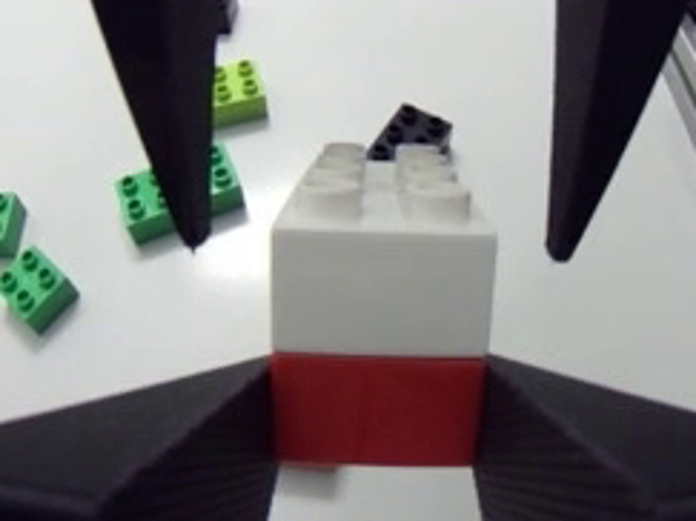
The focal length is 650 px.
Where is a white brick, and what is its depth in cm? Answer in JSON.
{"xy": [385, 239], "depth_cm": 9.1}
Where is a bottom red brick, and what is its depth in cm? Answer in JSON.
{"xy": [365, 410], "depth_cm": 9.8}
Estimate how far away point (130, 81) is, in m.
0.113
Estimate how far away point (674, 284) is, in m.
0.320
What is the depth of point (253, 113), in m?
0.373
